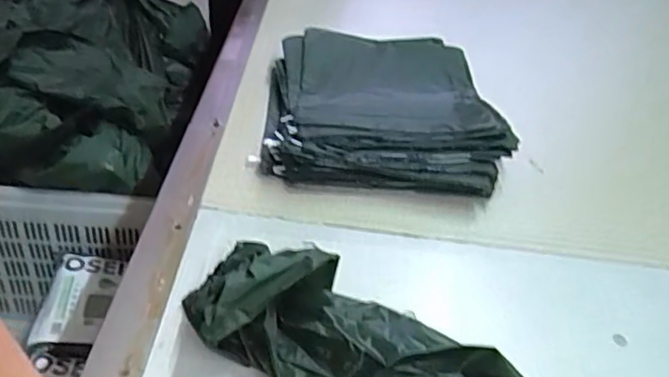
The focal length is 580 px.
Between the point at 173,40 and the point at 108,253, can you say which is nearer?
the point at 108,253

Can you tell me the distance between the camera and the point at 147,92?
1.397 m

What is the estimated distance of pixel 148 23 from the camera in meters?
1.515

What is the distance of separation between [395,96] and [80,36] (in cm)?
80.4

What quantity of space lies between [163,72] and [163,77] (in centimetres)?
3.8

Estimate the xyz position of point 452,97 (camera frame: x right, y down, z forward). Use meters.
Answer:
(0.185, -0.143, 0.915)

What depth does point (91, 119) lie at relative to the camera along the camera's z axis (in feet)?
4.031

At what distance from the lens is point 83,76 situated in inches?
50.47

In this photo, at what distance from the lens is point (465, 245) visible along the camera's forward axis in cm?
68.3

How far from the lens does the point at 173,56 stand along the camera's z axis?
1555mm

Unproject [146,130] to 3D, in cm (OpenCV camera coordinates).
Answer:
(-41.7, -12.9, 129.2)

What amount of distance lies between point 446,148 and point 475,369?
31.8 centimetres

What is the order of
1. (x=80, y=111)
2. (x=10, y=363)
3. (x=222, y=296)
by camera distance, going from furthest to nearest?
(x=80, y=111) > (x=222, y=296) > (x=10, y=363)

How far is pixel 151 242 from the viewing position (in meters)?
0.617

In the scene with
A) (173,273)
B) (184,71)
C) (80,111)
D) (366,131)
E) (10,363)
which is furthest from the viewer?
(184,71)

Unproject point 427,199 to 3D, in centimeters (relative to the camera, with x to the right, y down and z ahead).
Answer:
(11.7, 1.3, 72.9)

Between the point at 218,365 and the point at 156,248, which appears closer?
the point at 218,365

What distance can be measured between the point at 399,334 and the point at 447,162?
295 mm

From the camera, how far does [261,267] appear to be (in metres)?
0.497

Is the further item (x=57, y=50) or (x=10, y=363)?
(x=57, y=50)

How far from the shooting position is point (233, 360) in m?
0.520

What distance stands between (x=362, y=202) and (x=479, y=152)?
172 mm

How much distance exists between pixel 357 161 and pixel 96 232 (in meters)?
0.786
